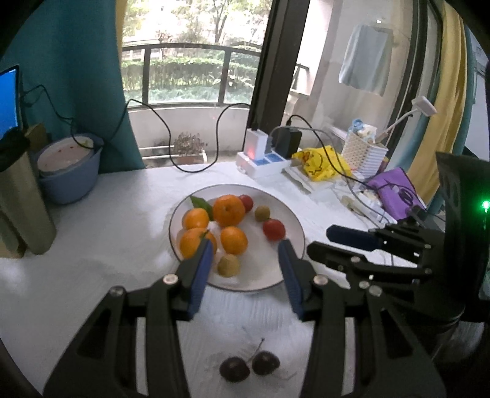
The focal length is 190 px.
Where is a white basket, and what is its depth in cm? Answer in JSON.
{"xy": [363, 156], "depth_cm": 40.6}
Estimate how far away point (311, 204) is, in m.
0.346
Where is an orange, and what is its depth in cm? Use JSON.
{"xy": [233, 239], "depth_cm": 21.5}
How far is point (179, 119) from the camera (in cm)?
159.2
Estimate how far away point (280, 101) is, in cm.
42.3
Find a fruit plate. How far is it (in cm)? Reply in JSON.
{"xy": [261, 272], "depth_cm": 21.9}
